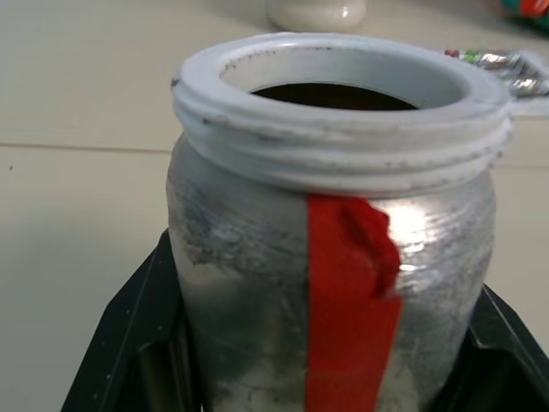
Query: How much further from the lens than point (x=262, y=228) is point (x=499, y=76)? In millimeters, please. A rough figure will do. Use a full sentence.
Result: The distance from the camera to point (x=499, y=76) exceeds that to point (x=262, y=228) by 223 mm.
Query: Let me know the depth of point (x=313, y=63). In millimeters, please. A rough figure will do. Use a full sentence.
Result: Relative to the camera, point (x=313, y=63) sits at a depth of 68 mm.
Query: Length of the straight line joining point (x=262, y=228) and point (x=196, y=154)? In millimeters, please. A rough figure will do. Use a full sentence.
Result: The straight-line distance between point (x=262, y=228) and point (x=196, y=154) is 14 mm.
